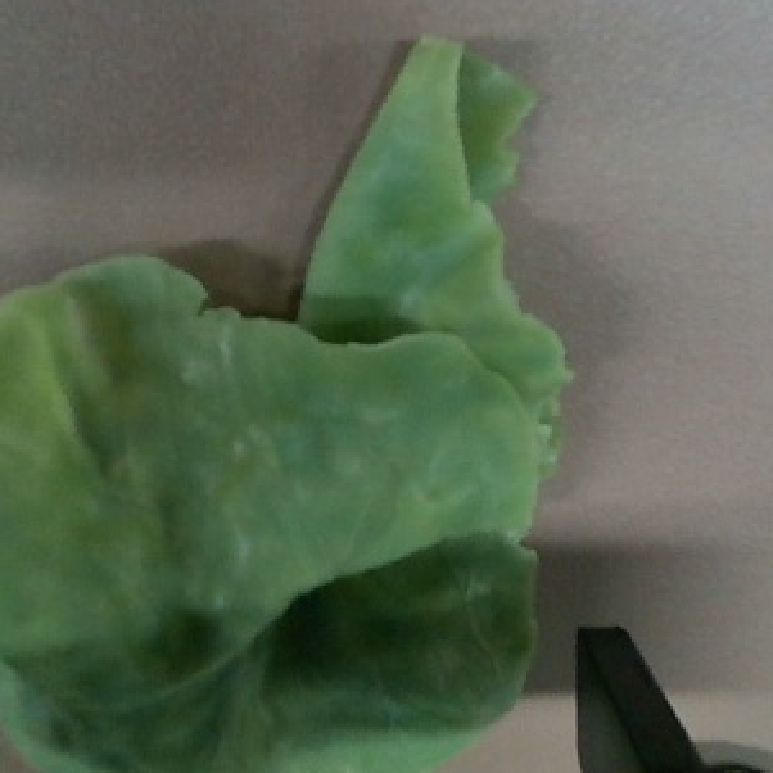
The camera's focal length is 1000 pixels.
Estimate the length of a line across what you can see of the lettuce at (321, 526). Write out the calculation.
Physical span ≈ 7.9 cm
Edges: (159, 260), (459, 751)
Apparent span = √((459 - 159)² + (751 - 260)²) = 575 px
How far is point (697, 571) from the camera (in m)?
0.15
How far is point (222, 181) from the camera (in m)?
0.13
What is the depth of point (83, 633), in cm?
12.3
